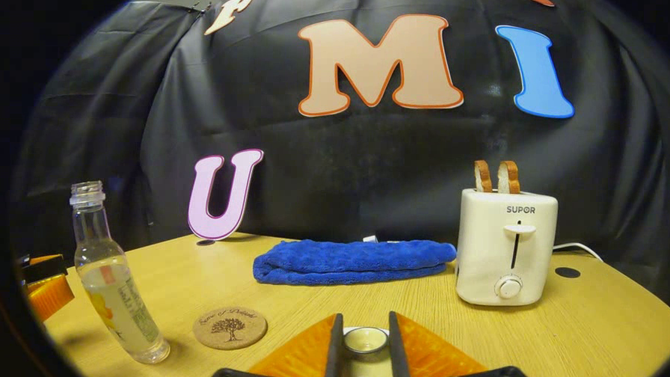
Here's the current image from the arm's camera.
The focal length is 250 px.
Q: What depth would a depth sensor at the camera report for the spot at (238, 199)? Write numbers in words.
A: Sixty-seven centimetres.
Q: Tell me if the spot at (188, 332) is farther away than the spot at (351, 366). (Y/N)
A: Y.
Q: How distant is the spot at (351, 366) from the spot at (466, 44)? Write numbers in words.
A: Sixty-nine centimetres.
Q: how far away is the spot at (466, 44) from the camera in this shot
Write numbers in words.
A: Forty-three centimetres.
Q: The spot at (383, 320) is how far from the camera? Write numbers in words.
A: Twenty-five centimetres.
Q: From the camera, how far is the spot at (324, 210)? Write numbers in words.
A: Sixty-four centimetres.
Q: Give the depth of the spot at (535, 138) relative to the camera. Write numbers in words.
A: Thirty-nine centimetres.
